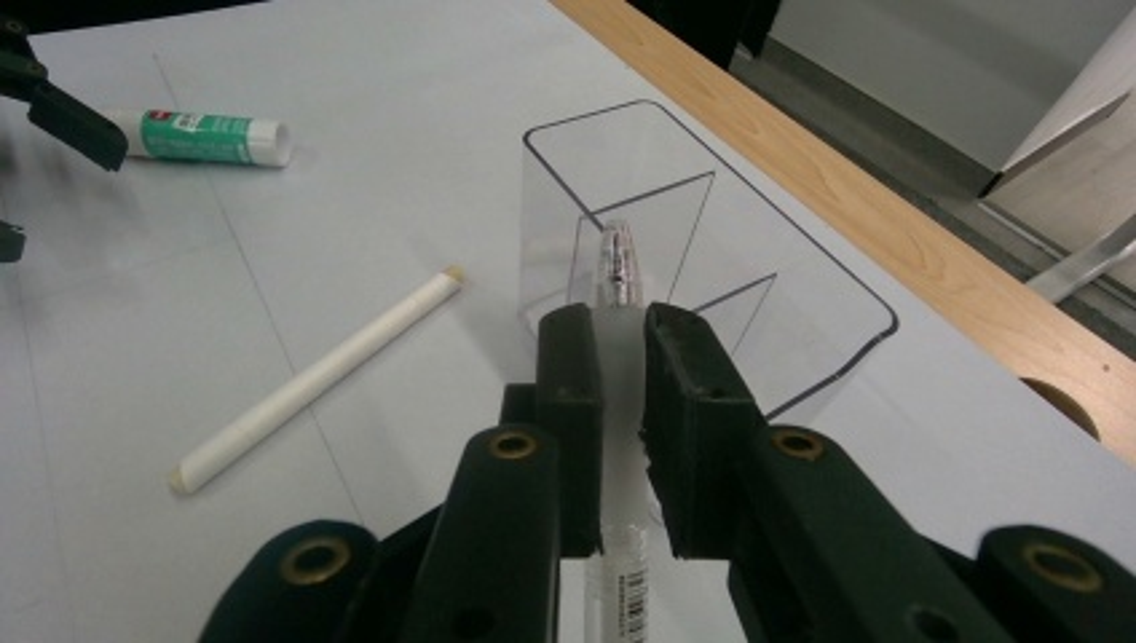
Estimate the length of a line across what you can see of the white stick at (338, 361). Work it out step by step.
Physical span ~ 14.5 cm
Endpoints: (172, 487), (459, 271)
Apparent span = sqrt((459 - 172)**2 + (487 - 271)**2) = 359 px
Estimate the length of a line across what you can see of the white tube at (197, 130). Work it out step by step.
Physical span ~ 2.3 cm
Endpoints: (196, 158), (199, 115)
Apparent span = sqrt((199 - 196)**2 + (158 - 115)**2) = 43 px
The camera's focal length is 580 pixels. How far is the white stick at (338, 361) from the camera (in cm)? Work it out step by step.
Distance from the camera = focal length * physical span / apparent span = 580 * 14.5 / 359 = 23.4 cm
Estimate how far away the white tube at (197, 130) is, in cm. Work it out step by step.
Distance from the camera = focal length * physical span / apparent span = 580 * 2.3 / 43 = 31.0 cm
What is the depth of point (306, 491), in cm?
22.3
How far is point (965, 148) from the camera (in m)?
1.39
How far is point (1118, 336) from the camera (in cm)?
117.4
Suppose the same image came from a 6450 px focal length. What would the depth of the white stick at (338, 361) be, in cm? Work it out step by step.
Distance from the camera = focal length * physical span / apparent span = 6450 * 14.5 / 359 = 260.5 cm
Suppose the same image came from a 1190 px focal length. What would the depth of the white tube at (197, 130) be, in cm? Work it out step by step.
Distance from the camera = focal length * physical span / apparent span = 1190 * 2.3 / 43 = 63.7 cm
